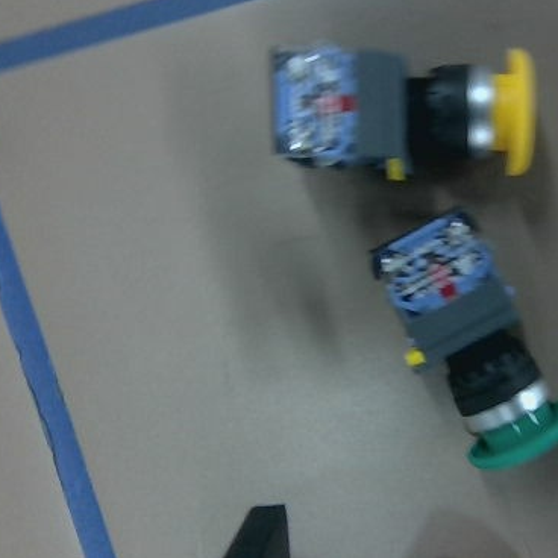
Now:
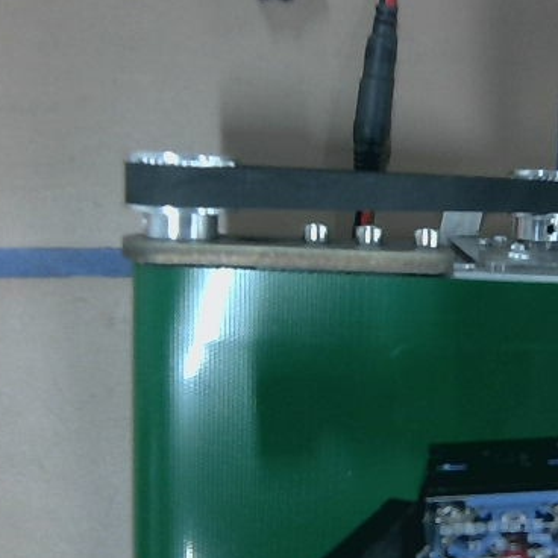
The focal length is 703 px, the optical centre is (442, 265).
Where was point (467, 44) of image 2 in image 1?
out of view
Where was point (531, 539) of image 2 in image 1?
moved
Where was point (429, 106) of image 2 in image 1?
out of view
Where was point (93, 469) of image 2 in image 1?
out of view
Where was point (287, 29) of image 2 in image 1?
out of view
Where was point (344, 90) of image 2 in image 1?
out of view
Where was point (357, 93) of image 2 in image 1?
out of view
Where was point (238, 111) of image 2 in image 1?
out of view
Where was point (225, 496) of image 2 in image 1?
out of view
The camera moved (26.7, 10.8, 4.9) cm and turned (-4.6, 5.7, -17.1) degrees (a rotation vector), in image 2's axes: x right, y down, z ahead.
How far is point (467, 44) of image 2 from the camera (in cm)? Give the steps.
In image 1: out of view, so can't triangulate
Depth ≈ 23.9 cm
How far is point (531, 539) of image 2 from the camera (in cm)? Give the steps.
In image 1: it moved, so can't triangulate
Depth ≈ 13.1 cm
